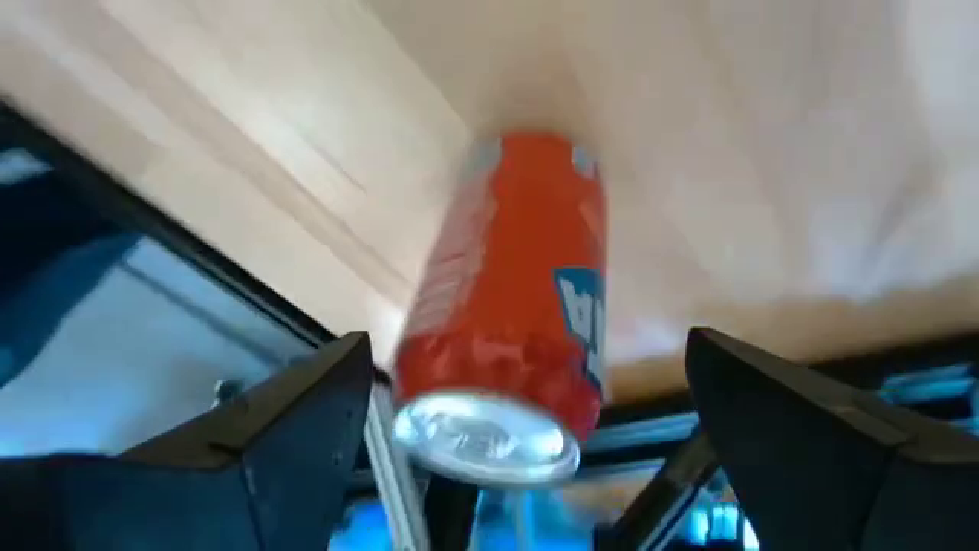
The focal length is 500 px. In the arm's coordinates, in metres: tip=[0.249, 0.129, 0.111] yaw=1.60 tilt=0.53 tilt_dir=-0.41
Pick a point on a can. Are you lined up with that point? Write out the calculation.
Can: at (497, 357)
Going straight down, the gripper lands at: (538, 356)
Offset right in the picture ≈ -0.008 m
Offset up in the picture ≈ 0.000 m
Picture right, in the arm's axes = (cos(yaw), sin(yaw)) = (cos(1.60), sin(1.60)) = (-0.029, 1.000)
Picture up, in the arm's axes = (-sin(yaw), cos(yaw)) = (-1.000, -0.029)
Move = offset right * picture right + offset up * picture up = -0.008 * (-0.029, 1.000) + 0.000 * (-1.000, -0.029) = (0.000, -0.008) m
Target = tip + move = (0.249, 0.129) + (0.000, -0.008) = (0.249, 0.121) m
Length of the move = sqrt(0.000^2 + (-0.008)^2) = 0.008 m
Lined up (within 0.02 m)? 0.008 < 0.02, so yes
